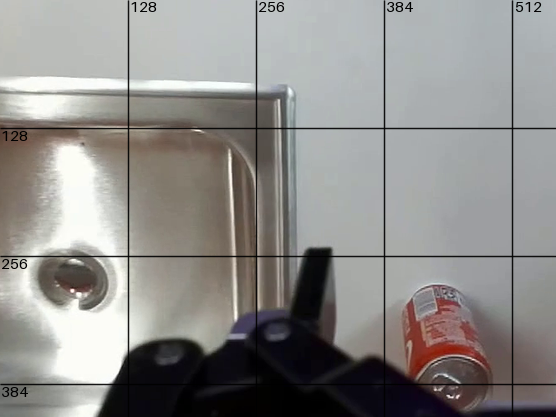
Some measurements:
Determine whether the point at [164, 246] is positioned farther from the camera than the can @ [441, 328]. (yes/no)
Yes

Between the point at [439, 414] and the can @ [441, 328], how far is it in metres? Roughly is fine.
Roughly 0.36 m

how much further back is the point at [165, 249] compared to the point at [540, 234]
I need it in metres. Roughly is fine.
Roughly 0.16 m

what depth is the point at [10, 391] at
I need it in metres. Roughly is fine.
Roughly 0.67 m

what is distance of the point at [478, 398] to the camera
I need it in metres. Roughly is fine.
Roughly 0.40 m

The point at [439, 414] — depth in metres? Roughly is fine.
Roughly 0.08 m

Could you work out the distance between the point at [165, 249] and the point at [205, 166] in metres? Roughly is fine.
Roughly 0.10 m

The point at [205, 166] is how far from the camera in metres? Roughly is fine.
Roughly 0.58 m

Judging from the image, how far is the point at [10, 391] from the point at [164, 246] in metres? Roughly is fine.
Roughly 0.22 m

